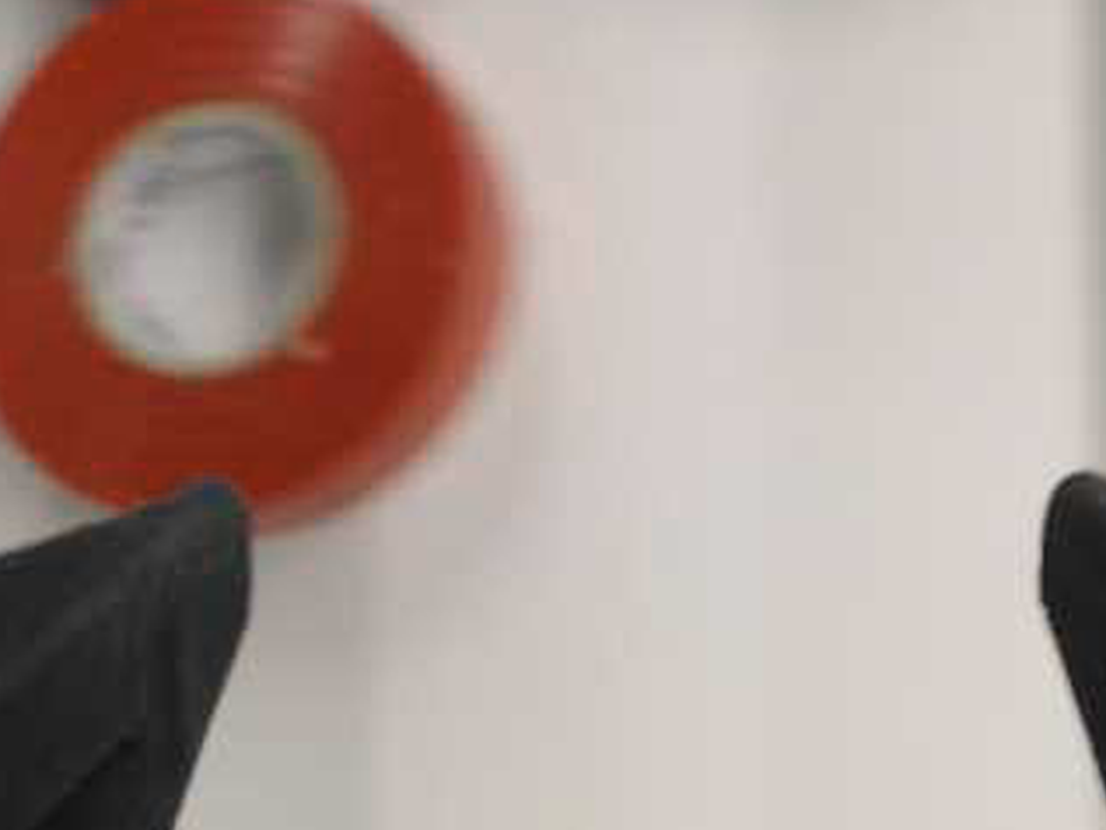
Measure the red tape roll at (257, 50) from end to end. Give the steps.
Real span ≈ 7.0 cm
Endpoints: (31, 455), (417, 68)
Span in the image = √((417 - 31)² + (455 - 68)²) = 547 px
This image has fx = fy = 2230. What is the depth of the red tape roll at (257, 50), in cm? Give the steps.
Depth = focal length · real span / span in the image = 2230 · 7.0 / 547 = 28.5 cm
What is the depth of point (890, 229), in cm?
28.8
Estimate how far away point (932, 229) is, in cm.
28.7
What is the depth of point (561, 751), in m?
0.288
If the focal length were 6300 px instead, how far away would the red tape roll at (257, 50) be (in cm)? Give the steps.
Depth = focal length · real span / span in the image = 6300 · 7.0 / 547 = 80.6 cm
